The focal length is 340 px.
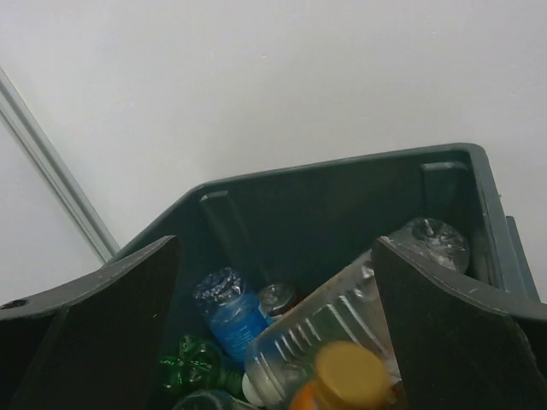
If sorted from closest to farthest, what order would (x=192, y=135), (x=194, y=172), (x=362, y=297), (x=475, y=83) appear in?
(x=362, y=297) → (x=475, y=83) → (x=192, y=135) → (x=194, y=172)

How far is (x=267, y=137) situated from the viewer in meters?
0.360

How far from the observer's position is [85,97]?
0.437 m

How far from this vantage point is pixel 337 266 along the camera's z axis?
1.274 feet

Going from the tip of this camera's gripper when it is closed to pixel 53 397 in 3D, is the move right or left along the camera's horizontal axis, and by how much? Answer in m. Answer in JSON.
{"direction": "left", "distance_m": 0.047}

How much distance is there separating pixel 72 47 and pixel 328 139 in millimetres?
332

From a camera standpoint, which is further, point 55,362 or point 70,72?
point 70,72

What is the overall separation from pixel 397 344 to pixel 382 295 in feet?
0.069

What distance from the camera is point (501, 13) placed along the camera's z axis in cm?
23.3

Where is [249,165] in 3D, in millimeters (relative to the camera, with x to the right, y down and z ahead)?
(-33, -49, 389)

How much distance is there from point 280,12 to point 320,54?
1.95 inches

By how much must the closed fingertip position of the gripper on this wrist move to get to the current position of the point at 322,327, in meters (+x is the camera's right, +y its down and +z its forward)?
(0.035, 0.072, 0.097)

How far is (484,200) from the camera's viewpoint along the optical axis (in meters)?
0.207

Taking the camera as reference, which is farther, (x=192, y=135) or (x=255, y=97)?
(x=192, y=135)

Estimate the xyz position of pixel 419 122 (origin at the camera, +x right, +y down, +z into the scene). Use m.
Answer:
(0.124, -0.074, 0.291)

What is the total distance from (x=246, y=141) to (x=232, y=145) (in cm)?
2.0

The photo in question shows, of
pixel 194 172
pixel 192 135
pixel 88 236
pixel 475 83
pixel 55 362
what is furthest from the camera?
pixel 88 236

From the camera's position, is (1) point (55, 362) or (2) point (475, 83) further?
(2) point (475, 83)

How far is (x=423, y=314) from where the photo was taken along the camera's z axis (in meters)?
0.098

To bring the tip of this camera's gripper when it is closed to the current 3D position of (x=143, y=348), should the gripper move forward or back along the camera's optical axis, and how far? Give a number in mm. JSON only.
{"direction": "back", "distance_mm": 39}

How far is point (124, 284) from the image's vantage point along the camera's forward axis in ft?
0.321

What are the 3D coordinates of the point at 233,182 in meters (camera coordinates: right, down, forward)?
(-0.051, -0.029, 0.394)

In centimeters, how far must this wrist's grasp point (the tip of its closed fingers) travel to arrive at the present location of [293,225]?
23.9

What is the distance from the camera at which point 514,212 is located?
29.6 cm

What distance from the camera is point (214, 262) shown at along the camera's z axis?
1.364 ft

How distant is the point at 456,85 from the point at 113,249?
57.7cm

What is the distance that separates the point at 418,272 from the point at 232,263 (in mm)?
356
